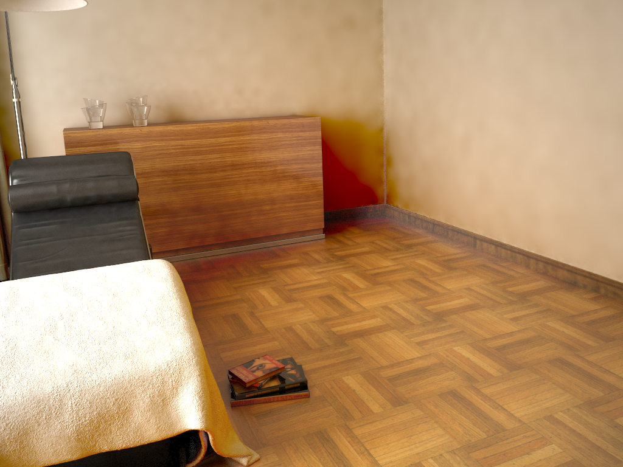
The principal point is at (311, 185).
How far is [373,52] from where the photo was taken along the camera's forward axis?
4401mm

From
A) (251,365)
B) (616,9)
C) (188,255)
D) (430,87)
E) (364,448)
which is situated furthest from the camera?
(430,87)

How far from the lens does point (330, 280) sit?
311 cm

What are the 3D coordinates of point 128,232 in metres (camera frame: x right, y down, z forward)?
(-0.87, 0.23, 2.55)

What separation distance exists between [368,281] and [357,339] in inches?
28.6

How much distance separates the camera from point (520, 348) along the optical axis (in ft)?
7.31

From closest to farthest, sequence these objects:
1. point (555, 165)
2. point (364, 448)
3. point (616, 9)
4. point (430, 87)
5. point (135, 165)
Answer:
point (364, 448), point (616, 9), point (555, 165), point (135, 165), point (430, 87)

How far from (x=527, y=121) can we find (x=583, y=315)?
3.72ft

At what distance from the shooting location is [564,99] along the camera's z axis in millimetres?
2855

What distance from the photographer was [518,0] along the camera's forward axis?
3.08 metres

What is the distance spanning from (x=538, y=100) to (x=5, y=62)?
3.24m

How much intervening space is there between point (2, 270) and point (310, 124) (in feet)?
7.06

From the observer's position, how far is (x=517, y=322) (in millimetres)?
2473

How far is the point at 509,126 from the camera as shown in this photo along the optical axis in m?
3.24

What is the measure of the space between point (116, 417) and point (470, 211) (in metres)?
2.78

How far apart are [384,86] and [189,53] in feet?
5.32

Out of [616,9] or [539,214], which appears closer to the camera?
[616,9]

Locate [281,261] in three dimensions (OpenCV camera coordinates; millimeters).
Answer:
(-191, 496, 3478)

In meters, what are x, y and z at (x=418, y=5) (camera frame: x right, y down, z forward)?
(0.79, -1.32, 3.94)

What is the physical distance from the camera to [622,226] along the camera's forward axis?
8.60ft

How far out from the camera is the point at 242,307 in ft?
9.04

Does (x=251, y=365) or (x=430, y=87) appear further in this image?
(x=430, y=87)
